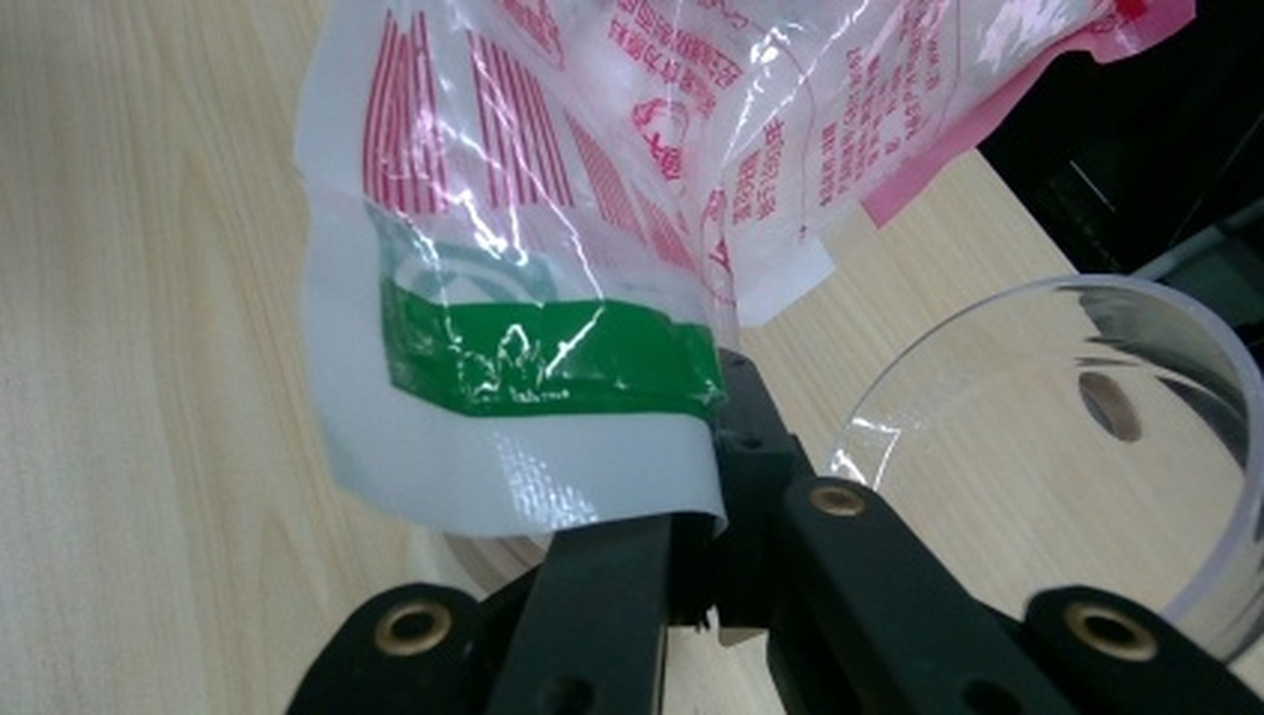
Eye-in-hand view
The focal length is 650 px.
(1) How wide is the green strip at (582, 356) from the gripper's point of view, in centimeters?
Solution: 1.3 centimeters
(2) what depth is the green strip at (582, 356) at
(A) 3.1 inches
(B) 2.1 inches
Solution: (A) 3.1 inches
